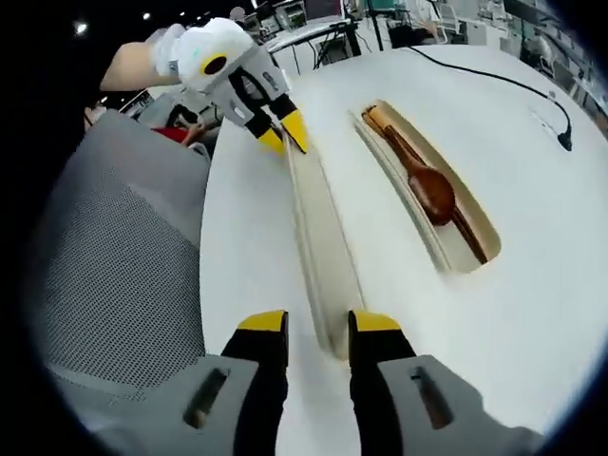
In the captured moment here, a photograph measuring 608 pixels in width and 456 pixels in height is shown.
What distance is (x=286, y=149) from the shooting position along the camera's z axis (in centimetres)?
19.8

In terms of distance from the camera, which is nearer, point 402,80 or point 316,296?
point 316,296

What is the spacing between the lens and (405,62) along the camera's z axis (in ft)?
1.096

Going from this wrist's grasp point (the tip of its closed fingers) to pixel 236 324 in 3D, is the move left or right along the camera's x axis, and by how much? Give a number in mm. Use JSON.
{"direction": "left", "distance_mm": 87}

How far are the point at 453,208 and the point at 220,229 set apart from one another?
0.251 meters

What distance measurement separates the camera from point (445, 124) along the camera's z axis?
200 millimetres

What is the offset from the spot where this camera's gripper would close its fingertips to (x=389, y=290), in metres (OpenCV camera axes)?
(0.045, -0.004, 0.012)

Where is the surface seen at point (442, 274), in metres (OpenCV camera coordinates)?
(0.099, 0.040, 0.129)

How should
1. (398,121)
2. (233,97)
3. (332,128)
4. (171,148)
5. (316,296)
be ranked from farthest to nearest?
(171,148)
(332,128)
(398,121)
(233,97)
(316,296)

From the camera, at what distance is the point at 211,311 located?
0.181 m

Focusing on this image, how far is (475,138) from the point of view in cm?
17.5

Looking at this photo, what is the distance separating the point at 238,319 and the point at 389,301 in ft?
0.450

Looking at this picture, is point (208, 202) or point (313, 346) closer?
point (313, 346)

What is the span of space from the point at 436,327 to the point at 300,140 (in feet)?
0.699

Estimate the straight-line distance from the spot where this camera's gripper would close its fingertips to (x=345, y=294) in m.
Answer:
0.014

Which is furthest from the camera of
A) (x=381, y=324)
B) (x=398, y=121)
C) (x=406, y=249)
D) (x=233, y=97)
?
(x=398, y=121)

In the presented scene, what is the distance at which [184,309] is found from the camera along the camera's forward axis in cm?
19.5

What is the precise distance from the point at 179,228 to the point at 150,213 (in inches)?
2.00

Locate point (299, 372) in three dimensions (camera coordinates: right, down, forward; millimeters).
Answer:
(-12, 120, 127)

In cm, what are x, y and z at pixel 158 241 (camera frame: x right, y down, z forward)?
(-20.8, 2.6, 20.7)

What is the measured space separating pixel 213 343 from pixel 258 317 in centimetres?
12.5

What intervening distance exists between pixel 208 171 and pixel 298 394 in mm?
378

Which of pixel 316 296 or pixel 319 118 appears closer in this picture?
pixel 316 296

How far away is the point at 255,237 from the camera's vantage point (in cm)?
20.9

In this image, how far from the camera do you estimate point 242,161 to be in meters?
0.295

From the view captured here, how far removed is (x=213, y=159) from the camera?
0.346 meters

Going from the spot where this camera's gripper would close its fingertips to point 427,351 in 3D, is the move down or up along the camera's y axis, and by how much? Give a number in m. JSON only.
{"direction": "down", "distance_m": 0.038}
